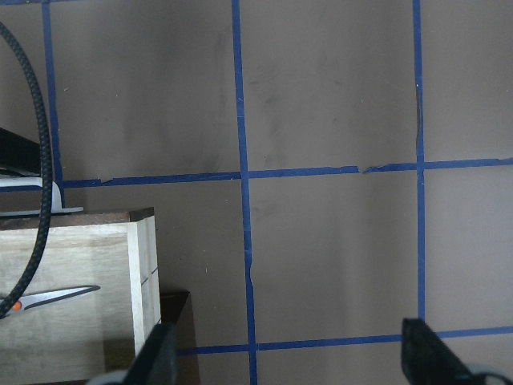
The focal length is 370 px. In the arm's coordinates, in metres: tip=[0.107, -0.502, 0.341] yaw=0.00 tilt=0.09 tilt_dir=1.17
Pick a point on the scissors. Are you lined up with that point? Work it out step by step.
Scissors: pixel (30, 301)
Going straight down, the gripper lands at: (260, 232)
Gap right in the picture: about -0.237 m
Gap up in the picture: about -0.048 m
Picture right, in the arm's axes = (cos(yaw), sin(yaw)) = (cos(0.00), sin(0.00)) = (1.000, 0.000)
Picture up, in the arm's axes = (-sin(yaw), cos(yaw)) = (0.000, 1.000)
Move = gap right * picture right + gap up * picture up = -0.237 * (1.000, 0.000) + (-0.048) * (0.000, 1.000) = (-0.237, -0.048) m
Target = tip + move = (0.107, -0.502) + (-0.237, -0.048) = (-0.130, -0.550) m
Length of the move = sqrt((-0.237)^2 + (-0.048)^2) = 0.242 m
Lined up (within 0.02 m)? 0.242 >= 0.02, so no
